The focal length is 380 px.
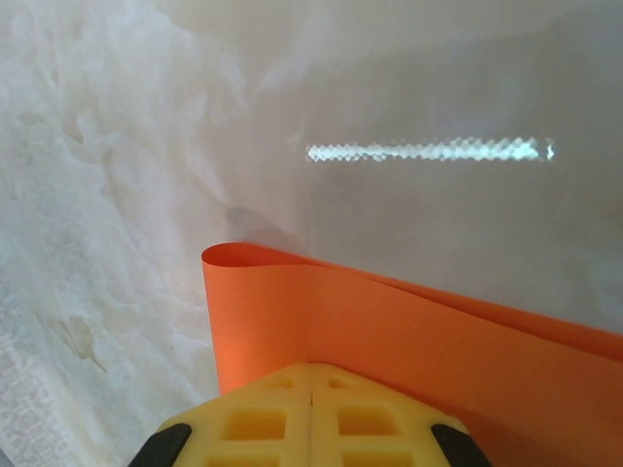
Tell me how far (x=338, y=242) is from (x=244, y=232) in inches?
1.04

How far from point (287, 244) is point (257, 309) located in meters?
0.02

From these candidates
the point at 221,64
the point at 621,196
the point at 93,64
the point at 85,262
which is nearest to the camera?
the point at 621,196

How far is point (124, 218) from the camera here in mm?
125

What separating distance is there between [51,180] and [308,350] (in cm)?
13.2

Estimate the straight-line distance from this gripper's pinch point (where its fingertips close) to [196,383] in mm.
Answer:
56

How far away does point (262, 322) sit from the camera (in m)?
0.09

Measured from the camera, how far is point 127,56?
0.10 m

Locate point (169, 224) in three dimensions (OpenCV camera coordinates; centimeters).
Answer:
(-4.1, -0.4, 11.1)

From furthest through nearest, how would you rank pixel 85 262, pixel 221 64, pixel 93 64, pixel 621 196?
pixel 85 262 > pixel 93 64 > pixel 221 64 > pixel 621 196

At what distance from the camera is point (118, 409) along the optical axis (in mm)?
183

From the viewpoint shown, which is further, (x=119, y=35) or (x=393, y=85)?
(x=119, y=35)

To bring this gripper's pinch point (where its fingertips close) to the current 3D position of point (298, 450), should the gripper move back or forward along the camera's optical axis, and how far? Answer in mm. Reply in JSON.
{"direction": "back", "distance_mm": 37}

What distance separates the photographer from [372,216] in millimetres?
71

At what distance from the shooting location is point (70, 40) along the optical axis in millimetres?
114

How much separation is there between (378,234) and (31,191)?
168 mm

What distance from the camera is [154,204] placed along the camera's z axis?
11.3 centimetres

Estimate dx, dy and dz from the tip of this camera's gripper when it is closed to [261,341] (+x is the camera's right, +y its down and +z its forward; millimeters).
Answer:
(-13, -10, 0)

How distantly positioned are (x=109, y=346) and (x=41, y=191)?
73 mm

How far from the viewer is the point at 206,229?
101mm

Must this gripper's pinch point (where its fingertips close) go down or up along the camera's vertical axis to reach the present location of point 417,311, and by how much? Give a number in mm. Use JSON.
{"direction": "up", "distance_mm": 22}

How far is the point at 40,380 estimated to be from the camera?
0.842 ft

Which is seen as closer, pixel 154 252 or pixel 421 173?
pixel 421 173

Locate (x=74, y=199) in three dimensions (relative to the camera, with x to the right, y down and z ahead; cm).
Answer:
(-9.0, -1.4, 14.4)

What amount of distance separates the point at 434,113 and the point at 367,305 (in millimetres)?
37

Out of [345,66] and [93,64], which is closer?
[345,66]

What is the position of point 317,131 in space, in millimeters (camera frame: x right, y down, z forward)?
(1, -20, 73)
